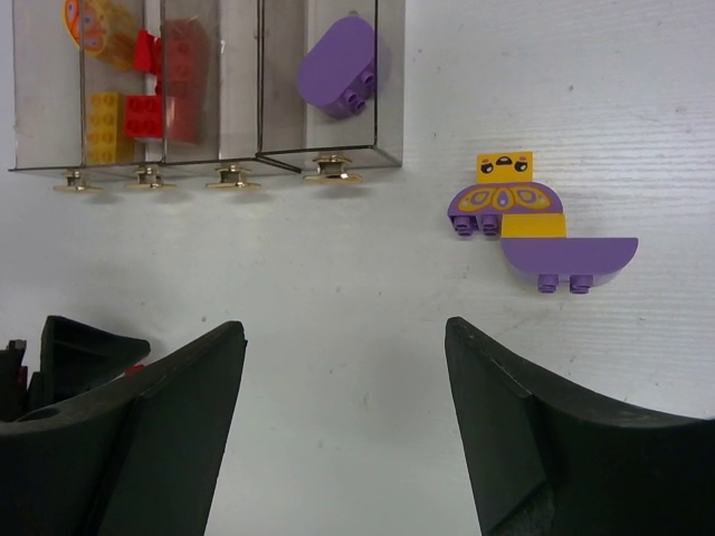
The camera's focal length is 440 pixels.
Q1. In a mirrored, selfie-style preview of this shot, which way from the purple lego at pixel <336, 73> is the yellow brick at pixel <517, 226>: left or right?
A1. left

Q2. If the wrist camera rolled 180 degrees about its lens axis, on which side of the yellow lego at pixel <499, 166> would the purple lego at pixel <336, 73> appear, right or left?
A2. right

Q3. Standing equally far from each, which of the yellow lego at pixel <499, 166> or the purple lego at pixel <336, 73> would call for the longer focal length to fill the shot?
A3. the yellow lego

Q4. The yellow lego at pixel <499, 166> is smaller than the purple lego at pixel <336, 73> in real life: true or false?
A4. true

Q5. If you stood where the camera is, facing the same way, which way, left or right, would you turn your head to look straight at the yellow lego at pixel <499, 166>?
A5. right

